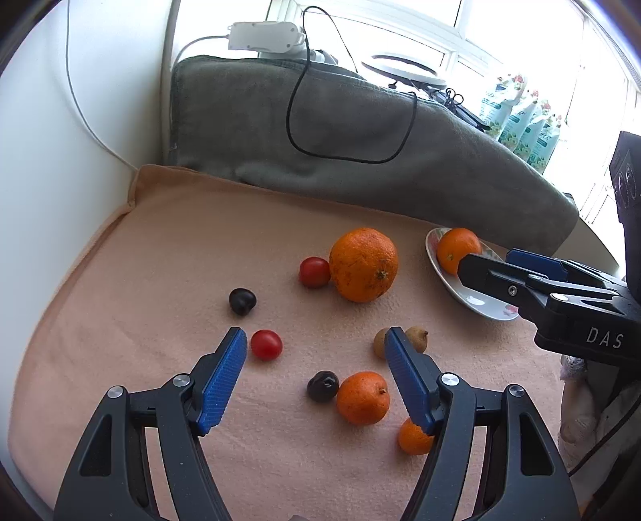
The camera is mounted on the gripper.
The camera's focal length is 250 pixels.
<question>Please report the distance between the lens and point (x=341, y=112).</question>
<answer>25.7 cm</answer>
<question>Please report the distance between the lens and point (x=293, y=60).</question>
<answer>23.2 cm</answer>
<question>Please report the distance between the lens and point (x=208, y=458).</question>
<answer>11.4 cm</answer>
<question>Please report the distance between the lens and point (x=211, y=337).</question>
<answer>18.4 cm</answer>
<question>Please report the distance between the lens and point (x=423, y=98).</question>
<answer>26.6 cm</answer>
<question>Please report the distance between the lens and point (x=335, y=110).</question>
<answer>25.4 cm</answer>
